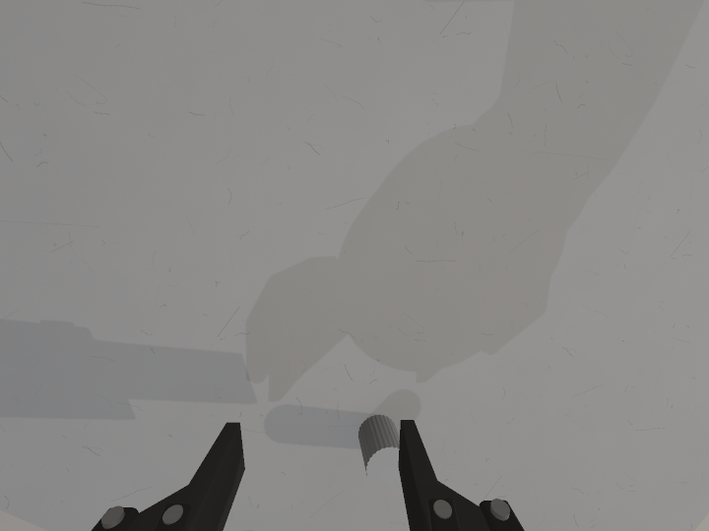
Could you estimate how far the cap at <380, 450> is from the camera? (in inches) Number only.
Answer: 5.1
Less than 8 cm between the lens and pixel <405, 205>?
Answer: no
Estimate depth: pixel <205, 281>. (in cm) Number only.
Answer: 13.2
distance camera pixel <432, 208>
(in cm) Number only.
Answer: 14.2
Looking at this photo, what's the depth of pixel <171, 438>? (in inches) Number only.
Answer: 5.5
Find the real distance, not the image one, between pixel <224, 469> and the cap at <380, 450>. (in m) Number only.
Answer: 0.061
